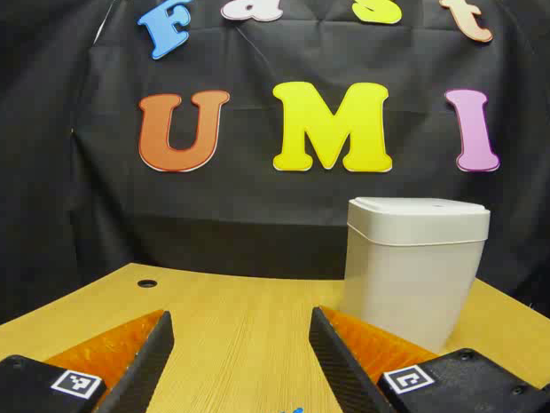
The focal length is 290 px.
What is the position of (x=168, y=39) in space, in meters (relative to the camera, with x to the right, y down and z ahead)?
(-0.355, -0.658, 0.771)

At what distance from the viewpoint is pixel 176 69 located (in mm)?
778

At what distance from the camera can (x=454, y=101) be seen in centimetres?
70.2

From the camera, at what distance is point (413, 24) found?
71.8 centimetres

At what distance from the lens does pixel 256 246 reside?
30.57 inches

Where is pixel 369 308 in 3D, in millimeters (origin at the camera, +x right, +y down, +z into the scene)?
(127, 151, 337)

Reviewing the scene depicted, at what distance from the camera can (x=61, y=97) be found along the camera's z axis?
2.215 feet

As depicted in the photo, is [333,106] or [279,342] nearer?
[279,342]

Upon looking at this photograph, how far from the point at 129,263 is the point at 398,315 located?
2.486 feet

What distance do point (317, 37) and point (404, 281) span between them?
2.757ft

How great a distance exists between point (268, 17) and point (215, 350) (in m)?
1.057

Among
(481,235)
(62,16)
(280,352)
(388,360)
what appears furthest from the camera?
(62,16)

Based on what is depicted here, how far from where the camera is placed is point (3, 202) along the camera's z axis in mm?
522

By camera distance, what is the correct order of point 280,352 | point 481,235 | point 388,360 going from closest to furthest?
point 388,360 < point 481,235 < point 280,352

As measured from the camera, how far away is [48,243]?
0.685 meters

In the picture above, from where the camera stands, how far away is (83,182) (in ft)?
2.559

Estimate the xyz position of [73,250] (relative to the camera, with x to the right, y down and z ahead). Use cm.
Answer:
(-68.5, 18.3, 78.3)

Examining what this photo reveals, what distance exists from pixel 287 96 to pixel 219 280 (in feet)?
2.014

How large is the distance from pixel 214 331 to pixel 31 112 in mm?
861

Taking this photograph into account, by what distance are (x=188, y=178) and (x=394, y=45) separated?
82.4 cm

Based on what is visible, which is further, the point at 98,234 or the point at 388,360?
the point at 98,234

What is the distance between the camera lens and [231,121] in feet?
2.570

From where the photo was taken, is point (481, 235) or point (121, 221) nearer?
point (481, 235)
